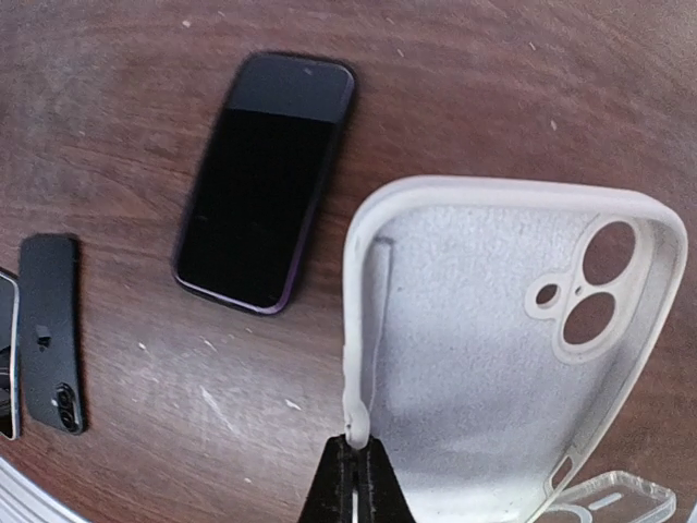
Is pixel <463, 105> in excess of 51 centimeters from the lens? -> Nope
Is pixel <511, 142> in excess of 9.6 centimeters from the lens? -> Yep
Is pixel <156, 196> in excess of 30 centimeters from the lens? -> Nope
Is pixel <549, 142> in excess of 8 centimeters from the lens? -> Yep
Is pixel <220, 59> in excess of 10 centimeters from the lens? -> Yep
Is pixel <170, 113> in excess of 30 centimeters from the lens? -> Nope
